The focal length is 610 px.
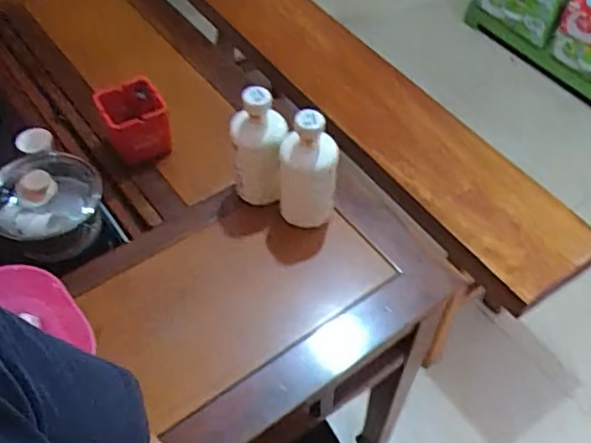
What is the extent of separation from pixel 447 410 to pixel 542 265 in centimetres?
49.1

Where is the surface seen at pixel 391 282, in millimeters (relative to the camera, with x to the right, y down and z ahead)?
(141, 89, 901)

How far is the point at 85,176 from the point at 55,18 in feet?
2.29

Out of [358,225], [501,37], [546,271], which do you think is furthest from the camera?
[501,37]

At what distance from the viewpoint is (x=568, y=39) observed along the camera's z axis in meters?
2.35

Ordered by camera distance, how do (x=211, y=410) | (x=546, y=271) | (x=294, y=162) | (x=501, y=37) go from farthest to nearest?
(x=501, y=37)
(x=546, y=271)
(x=294, y=162)
(x=211, y=410)

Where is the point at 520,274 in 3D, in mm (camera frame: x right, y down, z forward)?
(488, 116, 1334)

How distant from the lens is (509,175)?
4.721 ft

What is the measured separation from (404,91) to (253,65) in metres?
0.46

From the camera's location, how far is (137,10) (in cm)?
136.9

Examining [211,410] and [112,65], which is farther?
[112,65]

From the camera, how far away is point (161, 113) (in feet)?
3.28

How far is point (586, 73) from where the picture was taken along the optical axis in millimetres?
2262

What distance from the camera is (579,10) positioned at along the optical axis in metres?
2.31

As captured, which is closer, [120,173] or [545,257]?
[120,173]

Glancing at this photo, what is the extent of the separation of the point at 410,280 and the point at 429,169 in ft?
2.11

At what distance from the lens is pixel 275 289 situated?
2.948 feet

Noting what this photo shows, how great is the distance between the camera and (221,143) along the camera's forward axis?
4.852ft

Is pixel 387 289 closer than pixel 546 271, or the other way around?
pixel 387 289

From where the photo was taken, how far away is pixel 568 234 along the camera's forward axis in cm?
132.8

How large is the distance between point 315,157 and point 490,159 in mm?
763

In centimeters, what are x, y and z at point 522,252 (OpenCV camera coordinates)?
(50.1, 6.8, 135.4)

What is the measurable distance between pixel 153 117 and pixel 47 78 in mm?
340
